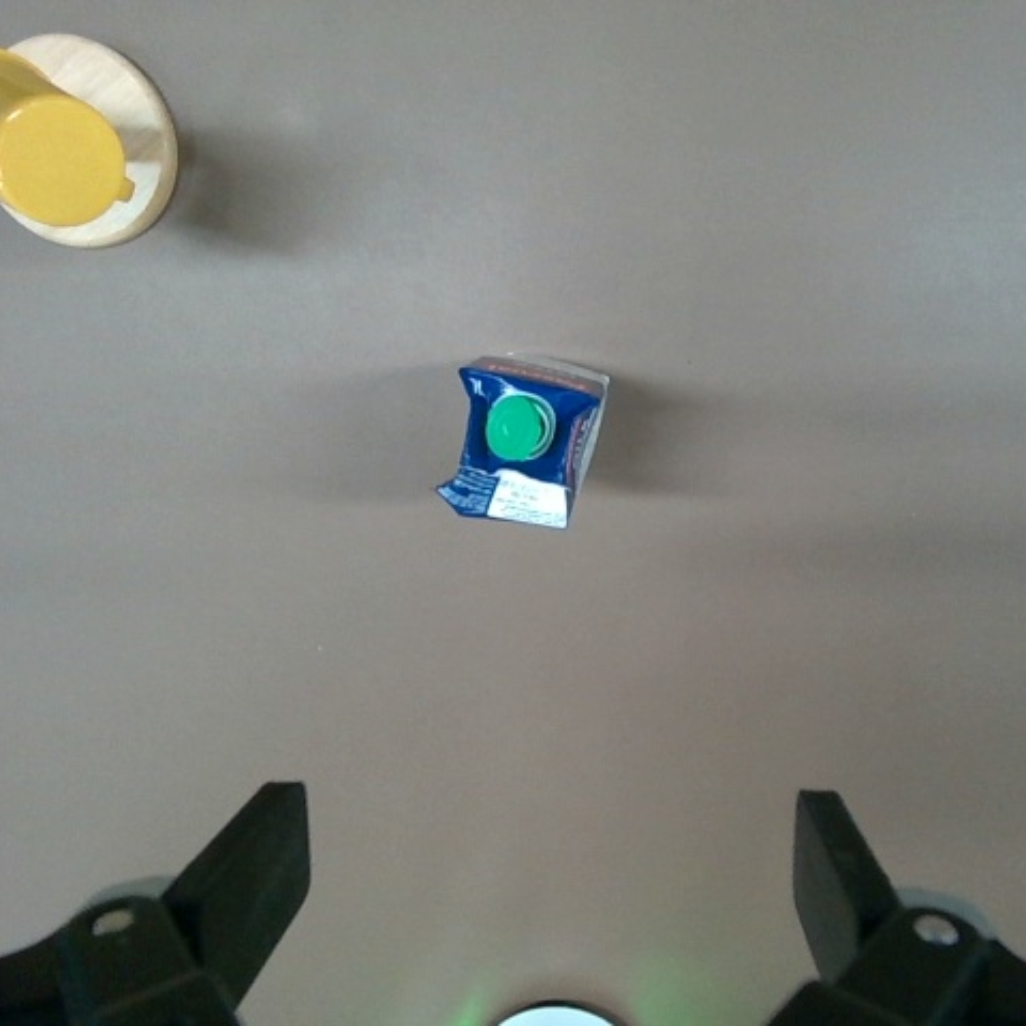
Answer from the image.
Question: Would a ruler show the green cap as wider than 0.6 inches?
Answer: Yes

